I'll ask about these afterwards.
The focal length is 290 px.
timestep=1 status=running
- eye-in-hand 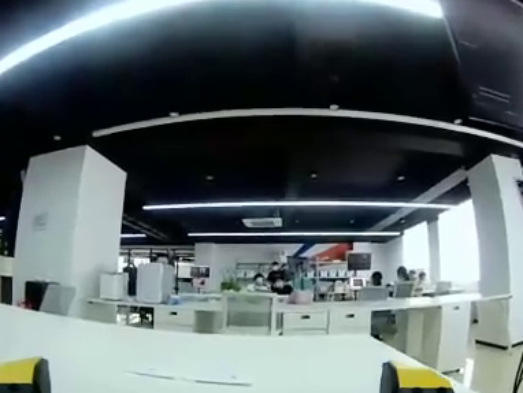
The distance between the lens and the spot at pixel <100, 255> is 10.2 ft.
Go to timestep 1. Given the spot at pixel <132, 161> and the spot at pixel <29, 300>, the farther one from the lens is the spot at pixel <132, 161>.
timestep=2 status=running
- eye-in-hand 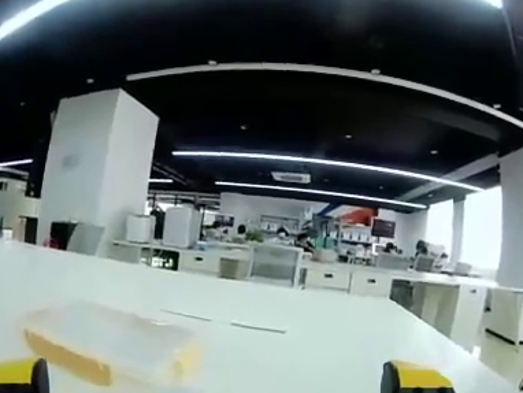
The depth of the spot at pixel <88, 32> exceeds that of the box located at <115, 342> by 6.3 ft.
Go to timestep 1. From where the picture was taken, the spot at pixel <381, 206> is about 18.7 ft away.
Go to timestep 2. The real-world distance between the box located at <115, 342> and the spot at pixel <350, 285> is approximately 8.1 ft.
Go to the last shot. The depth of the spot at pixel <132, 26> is 7.3 ft.
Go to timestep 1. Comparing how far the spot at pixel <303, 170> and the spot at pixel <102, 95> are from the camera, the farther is the spot at pixel <303, 170>.
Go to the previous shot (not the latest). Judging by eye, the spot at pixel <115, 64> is 7.3 ft from the camera.
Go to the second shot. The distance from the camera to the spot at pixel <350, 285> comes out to 7.9 ft.
